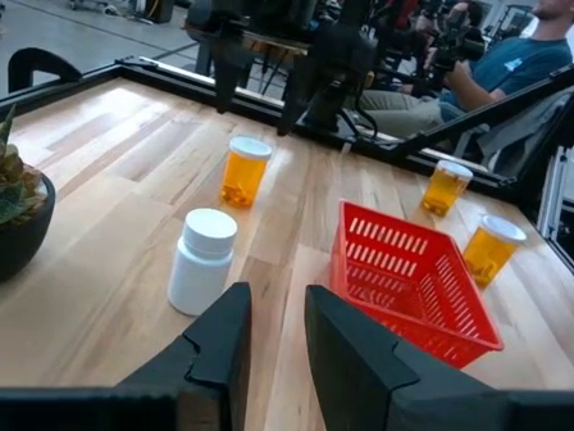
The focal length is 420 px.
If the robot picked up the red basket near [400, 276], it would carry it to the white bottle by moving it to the left in the frame.
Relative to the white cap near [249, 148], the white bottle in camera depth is closer.
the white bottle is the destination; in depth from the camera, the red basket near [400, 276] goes closer
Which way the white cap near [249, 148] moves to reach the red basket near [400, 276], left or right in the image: right.
